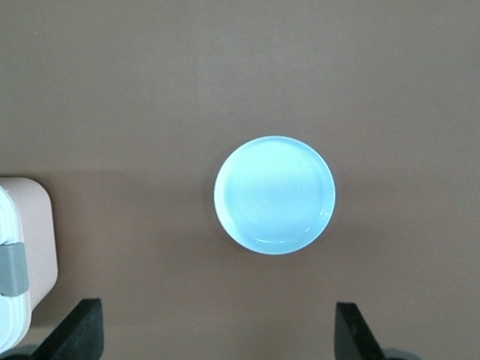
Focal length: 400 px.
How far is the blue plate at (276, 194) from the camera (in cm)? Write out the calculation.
Physical size: about 18.5 cm
Edge pixels: (214, 195), (335, 195)
Size in the image = 335 - 214 = 121 px
Depth = focal length * physical size / size in the image = 400 * 18.5 / 121 = 61.2 cm
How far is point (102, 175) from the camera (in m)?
0.625
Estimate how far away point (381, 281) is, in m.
0.637
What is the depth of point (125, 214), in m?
0.632
